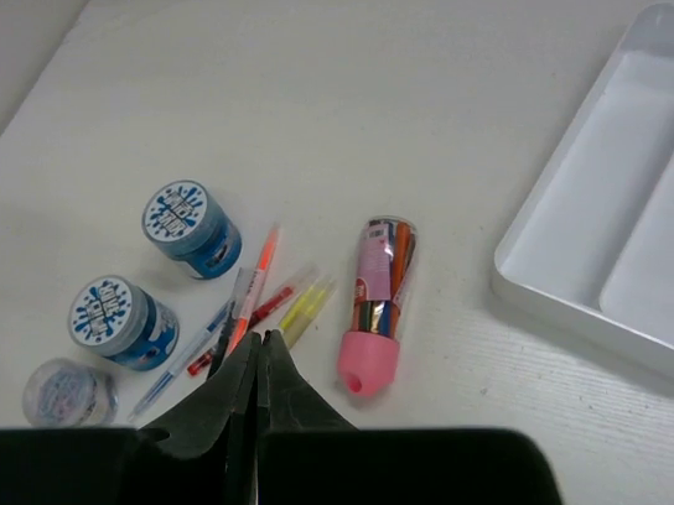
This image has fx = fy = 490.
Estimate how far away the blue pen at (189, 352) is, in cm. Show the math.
Actual span ≈ 12.6 cm
Edge pixels: (128, 419), (228, 310)
Apparent span = √((228 - 128)² + (419 - 310)²) = 148 px
Depth = focal length × actual span / apparent span = 490 × 12.6 / 148 = 41.7 cm
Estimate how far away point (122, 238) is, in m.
0.506
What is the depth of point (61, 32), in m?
0.714
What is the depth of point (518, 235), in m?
0.374
